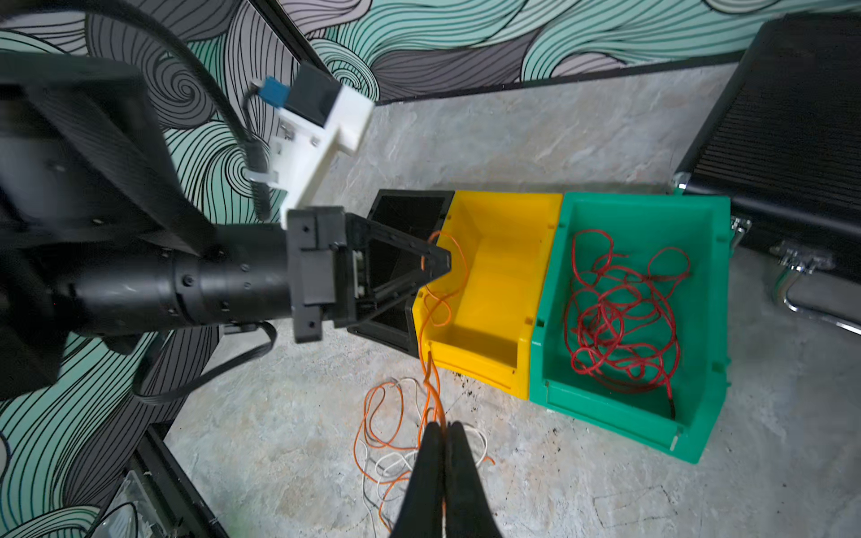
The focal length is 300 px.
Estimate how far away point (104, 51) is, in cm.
43.4
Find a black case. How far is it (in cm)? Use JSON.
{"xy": [776, 148], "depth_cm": 24.1}
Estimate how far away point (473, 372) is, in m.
0.302
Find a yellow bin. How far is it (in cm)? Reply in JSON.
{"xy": [500, 227], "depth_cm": 36.9}
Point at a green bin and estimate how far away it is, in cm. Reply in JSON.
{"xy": [647, 225], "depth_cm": 27.1}
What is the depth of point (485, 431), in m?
0.307
